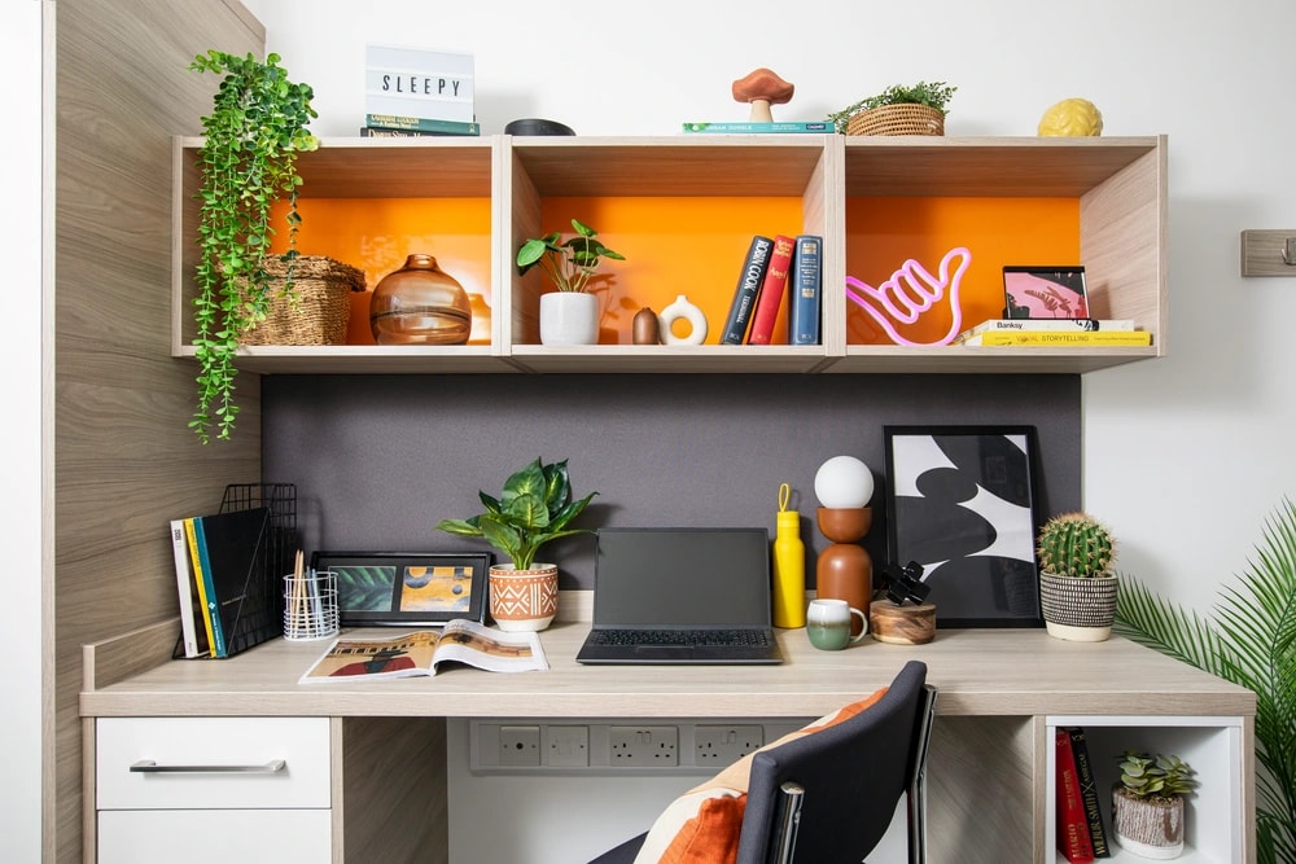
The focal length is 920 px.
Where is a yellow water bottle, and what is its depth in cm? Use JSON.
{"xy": [788, 566], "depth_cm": 176.5}
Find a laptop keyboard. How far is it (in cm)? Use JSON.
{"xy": [679, 637], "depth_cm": 166.5}
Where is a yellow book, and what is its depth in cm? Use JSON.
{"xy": [1063, 338], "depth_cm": 159.5}
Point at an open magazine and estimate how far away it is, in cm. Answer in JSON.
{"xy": [428, 653], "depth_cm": 157.6}
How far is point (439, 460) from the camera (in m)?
1.88
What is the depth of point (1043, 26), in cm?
186.5
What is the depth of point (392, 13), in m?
1.88
